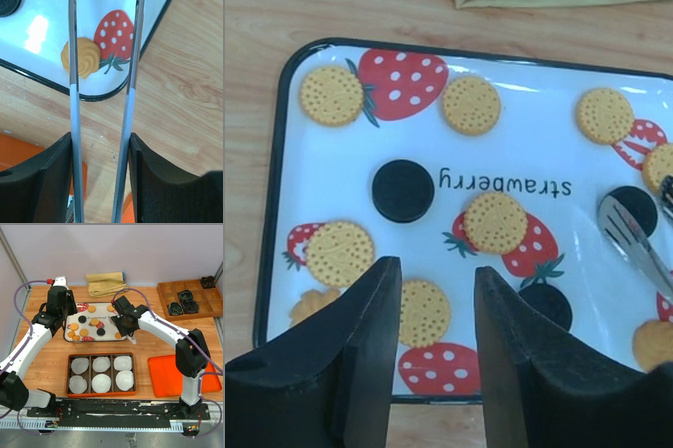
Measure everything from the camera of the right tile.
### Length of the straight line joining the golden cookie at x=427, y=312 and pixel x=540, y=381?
0.307 metres

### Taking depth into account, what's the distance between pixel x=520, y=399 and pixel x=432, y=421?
0.320 metres

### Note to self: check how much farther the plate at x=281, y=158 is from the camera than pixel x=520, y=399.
0.304 metres

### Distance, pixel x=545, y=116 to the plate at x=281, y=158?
0.212 metres

